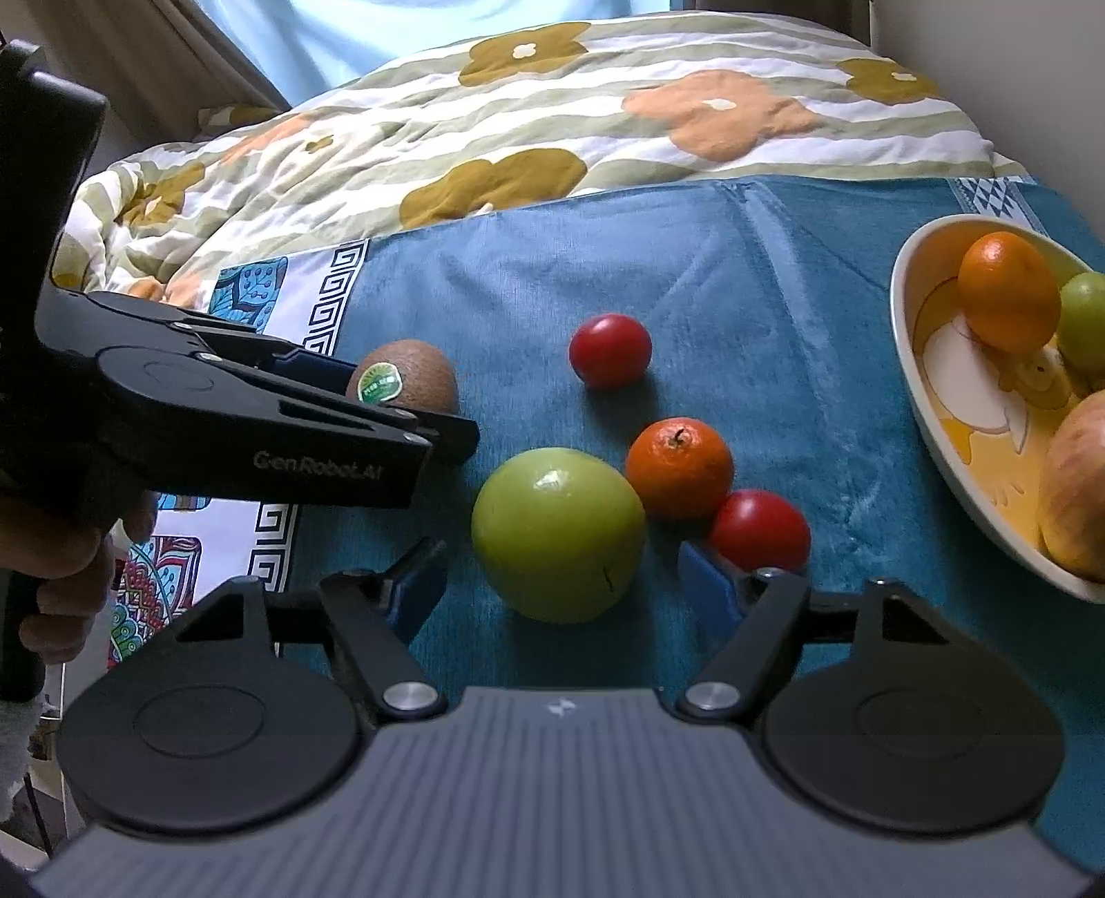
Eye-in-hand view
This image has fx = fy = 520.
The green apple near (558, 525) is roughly 0.047 metres across.
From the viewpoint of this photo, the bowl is 0.168 metres away.
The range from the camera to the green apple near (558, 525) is 0.122 metres.
